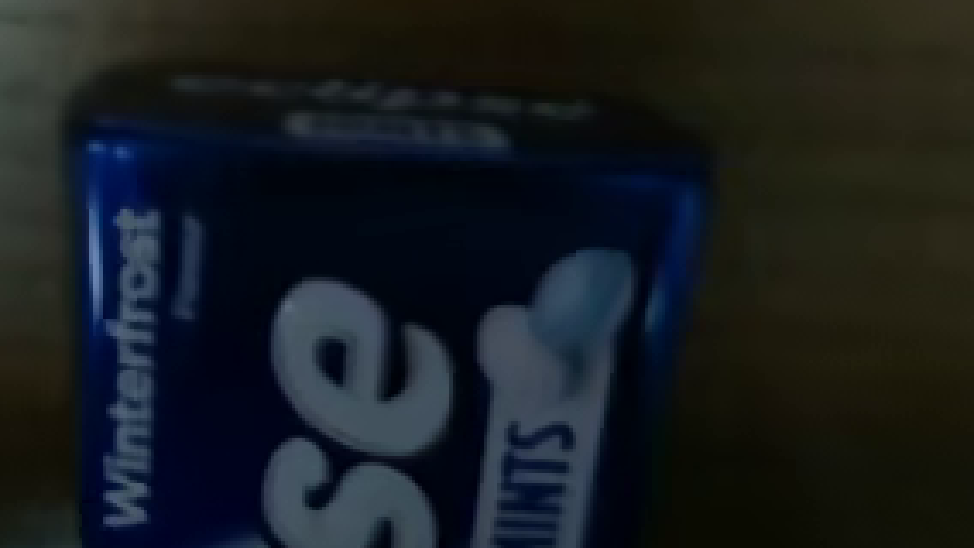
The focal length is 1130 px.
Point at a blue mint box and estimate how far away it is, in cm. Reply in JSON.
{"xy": [375, 532], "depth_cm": 7.1}
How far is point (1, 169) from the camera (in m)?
0.087
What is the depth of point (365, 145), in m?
0.065
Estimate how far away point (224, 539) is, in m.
0.071
